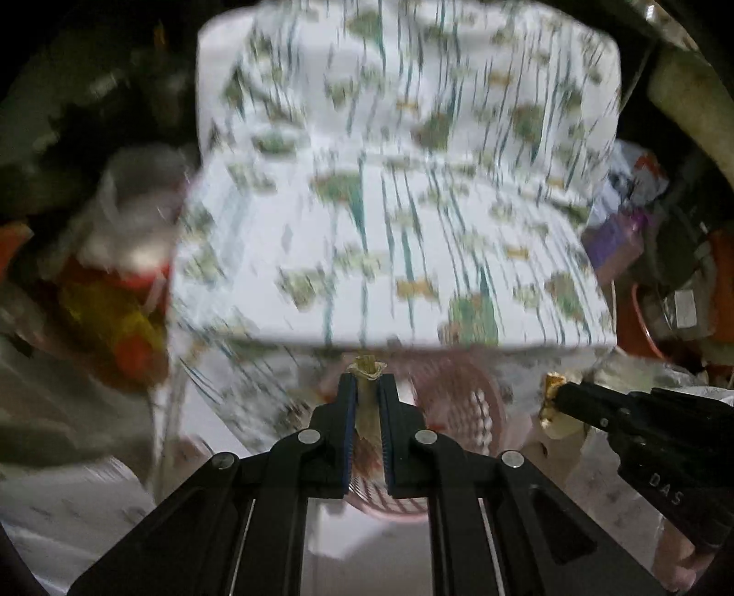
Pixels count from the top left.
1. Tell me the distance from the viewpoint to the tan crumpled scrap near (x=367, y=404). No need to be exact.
I'd estimate 0.12 metres.
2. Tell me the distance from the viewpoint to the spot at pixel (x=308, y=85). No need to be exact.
I'd estimate 0.31 metres.
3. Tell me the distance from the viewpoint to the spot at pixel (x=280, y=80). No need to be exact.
I'd estimate 0.29 metres.
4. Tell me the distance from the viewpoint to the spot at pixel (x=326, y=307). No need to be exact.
I'd estimate 0.24 metres.
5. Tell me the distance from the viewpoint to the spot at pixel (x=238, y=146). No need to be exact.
I'd estimate 0.32 metres.
